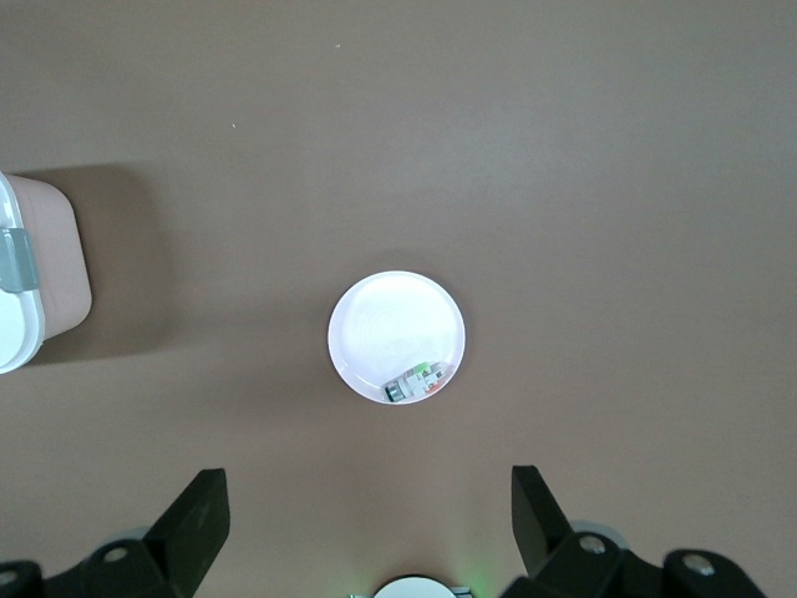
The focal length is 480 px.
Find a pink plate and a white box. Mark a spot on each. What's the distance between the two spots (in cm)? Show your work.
Pink plate: at (385, 327), depth ≈ 66.0 cm
White box: at (24, 287), depth ≈ 49.7 cm
Gap across the image ≈ 37.4 cm
Depth gap = 66.0 - 49.7 = 16.3 cm
Distance = √(gap across the image² + depth gap²) = √(37.4² + 16.3²) = 40.8 cm
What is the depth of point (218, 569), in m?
0.724
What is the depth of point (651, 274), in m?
0.650
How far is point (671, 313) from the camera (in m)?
0.659
